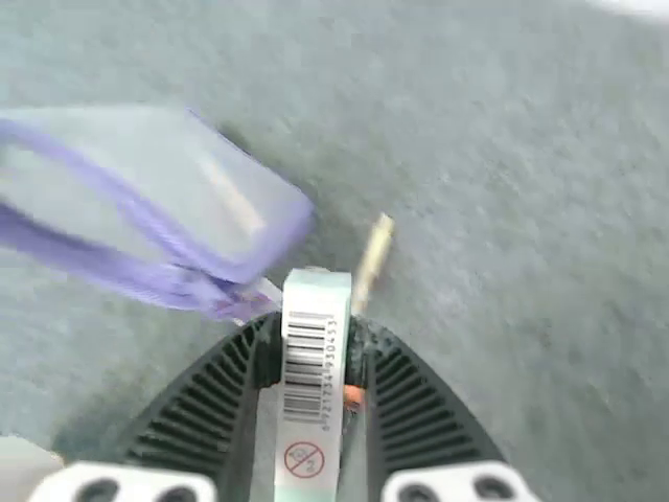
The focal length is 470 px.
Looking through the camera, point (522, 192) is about 36.4 cm away.
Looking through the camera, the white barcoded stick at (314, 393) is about 12.0 cm away.
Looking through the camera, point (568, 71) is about 40.6 cm away.
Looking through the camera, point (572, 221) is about 35.1 cm away.
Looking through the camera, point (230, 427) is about 8.9 cm away.
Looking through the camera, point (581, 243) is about 34.4 cm away.
